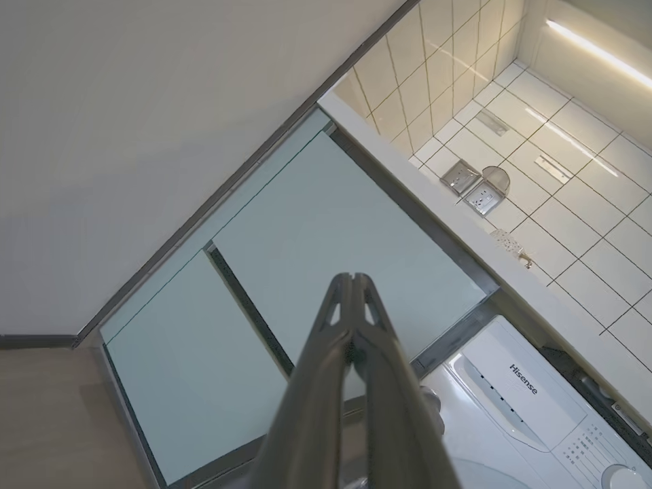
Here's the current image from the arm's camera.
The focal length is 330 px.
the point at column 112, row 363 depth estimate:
82.1cm
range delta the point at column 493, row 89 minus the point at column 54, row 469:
32.2cm
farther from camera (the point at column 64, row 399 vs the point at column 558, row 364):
The point at column 64, row 399
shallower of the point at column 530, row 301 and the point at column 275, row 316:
The point at column 530, row 301
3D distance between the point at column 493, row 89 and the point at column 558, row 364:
85.0cm
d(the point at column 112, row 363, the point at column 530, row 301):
88.9cm
